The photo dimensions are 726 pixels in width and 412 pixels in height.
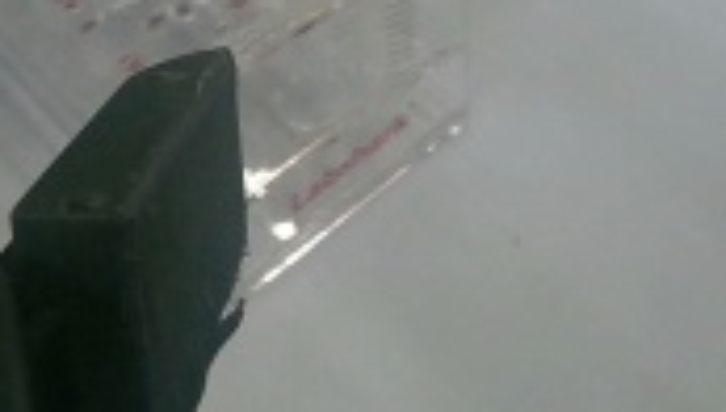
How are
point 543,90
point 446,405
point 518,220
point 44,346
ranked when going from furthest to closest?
point 543,90, point 518,220, point 446,405, point 44,346

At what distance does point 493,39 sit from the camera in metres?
0.265

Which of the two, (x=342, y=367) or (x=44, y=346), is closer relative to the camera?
(x=44, y=346)

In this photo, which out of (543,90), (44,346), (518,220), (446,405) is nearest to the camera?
(44,346)

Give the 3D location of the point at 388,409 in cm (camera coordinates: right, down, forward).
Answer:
(0.6, 4.4, 20.5)

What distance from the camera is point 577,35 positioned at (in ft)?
0.860

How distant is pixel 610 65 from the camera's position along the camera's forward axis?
0.836ft

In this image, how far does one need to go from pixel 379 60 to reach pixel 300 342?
67 millimetres

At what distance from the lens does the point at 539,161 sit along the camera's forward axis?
0.783 ft

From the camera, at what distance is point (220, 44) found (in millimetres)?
174

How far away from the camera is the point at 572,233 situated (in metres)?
0.226

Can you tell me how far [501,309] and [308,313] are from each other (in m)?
0.045

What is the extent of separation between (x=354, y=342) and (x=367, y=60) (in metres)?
0.065

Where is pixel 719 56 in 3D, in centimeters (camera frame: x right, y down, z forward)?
(10.3, -4.3, 25.3)

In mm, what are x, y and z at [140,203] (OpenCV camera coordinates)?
(-17, 0, 74)

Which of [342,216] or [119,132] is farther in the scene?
[342,216]

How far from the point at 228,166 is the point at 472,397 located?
0.123m

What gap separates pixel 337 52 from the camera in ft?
0.650

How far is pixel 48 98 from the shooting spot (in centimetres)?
26.6

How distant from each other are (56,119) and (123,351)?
201mm

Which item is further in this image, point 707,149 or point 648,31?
point 648,31

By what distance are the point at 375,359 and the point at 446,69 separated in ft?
0.248

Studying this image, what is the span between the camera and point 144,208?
75mm
